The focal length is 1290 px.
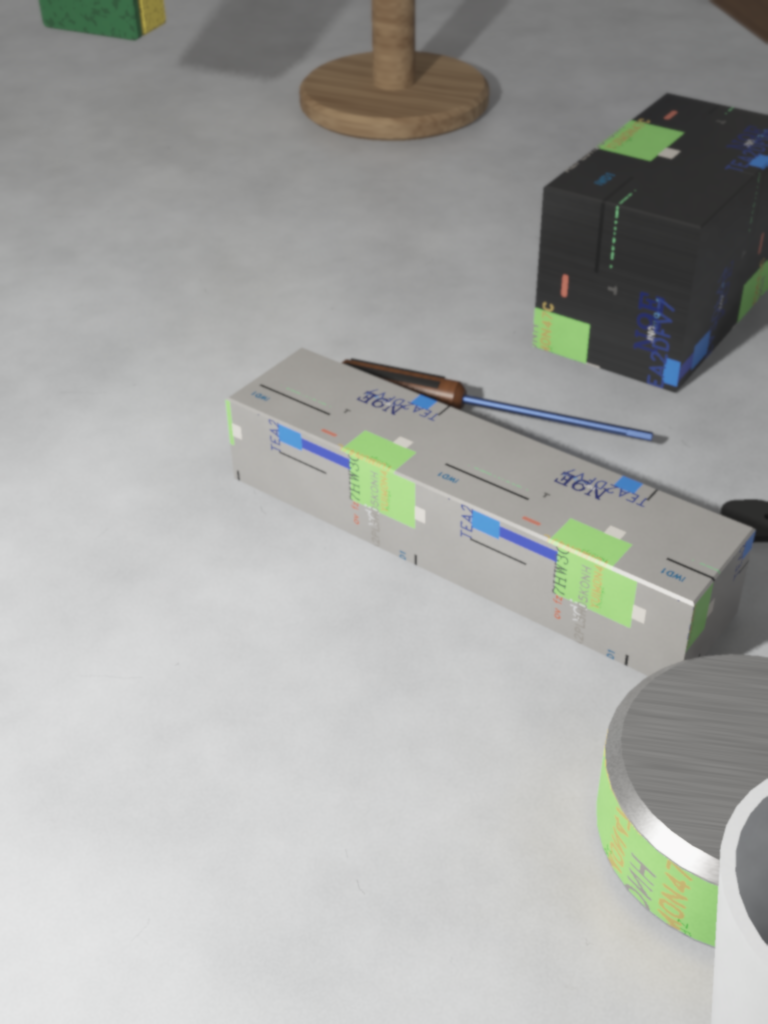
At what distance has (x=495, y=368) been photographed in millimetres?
566

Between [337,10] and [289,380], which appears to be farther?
[337,10]

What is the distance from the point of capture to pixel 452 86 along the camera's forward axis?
783 millimetres

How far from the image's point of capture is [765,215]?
1.862ft

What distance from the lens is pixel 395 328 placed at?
0.593m

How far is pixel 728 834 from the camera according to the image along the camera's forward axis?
0.880 feet

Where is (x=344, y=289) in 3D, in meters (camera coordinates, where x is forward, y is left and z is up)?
(0.621, 0.019, 0.107)

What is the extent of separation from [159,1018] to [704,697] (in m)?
0.172

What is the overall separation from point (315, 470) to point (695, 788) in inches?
7.48

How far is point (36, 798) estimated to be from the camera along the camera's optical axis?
387 millimetres

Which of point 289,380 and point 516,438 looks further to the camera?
point 289,380

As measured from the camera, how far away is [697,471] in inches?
19.93

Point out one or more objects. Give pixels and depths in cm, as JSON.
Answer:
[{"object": "box", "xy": [656, 242], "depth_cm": 51.4}]

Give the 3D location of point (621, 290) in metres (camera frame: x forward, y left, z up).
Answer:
(0.535, -0.099, 0.092)

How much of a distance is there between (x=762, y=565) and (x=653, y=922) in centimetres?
15.8

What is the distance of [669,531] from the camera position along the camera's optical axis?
0.418 meters

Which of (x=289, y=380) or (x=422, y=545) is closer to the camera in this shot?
(x=422, y=545)

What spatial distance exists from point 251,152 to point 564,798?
0.484m
